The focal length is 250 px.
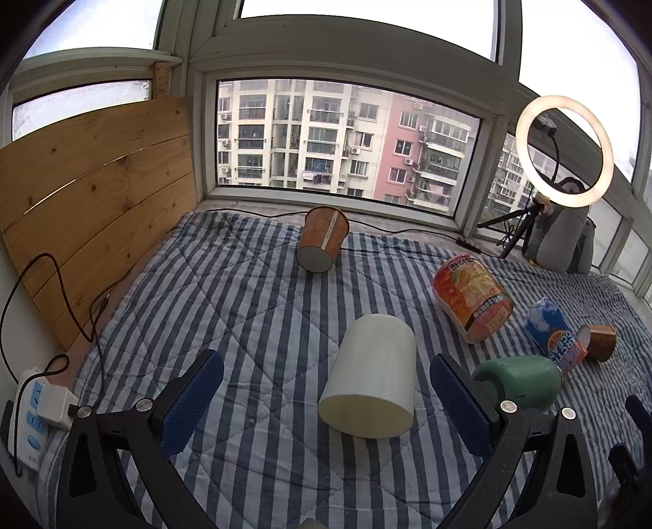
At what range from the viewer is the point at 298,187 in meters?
0.611

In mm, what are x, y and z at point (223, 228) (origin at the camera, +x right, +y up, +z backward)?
(-190, 90, -429)

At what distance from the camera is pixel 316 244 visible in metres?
0.333

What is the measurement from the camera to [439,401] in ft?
0.712

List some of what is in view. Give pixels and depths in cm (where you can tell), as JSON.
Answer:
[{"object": "wooden board", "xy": [93, 204]}, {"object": "power strip", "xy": [28, 415]}, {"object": "white cup", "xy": [372, 381], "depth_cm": 15.8}, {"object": "brown paper cup", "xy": [322, 238], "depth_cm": 33.9}, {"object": "striped quilt", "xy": [253, 309], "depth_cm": 28.9}]

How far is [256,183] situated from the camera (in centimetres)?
61.0

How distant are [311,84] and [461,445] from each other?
2.214ft

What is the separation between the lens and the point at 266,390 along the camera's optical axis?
0.694ft

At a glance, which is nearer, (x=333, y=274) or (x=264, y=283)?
(x=264, y=283)

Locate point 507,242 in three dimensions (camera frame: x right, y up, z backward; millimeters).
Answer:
(456, 88, -506)

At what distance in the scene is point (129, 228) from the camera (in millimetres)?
323

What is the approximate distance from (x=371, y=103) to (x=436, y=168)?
0.730 ft

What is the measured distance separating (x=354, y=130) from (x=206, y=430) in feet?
1.986

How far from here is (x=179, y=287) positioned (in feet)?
0.987

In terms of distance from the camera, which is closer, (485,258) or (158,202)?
(158,202)

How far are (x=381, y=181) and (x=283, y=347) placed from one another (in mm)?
488

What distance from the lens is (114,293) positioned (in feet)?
0.905

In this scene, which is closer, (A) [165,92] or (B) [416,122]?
(A) [165,92]
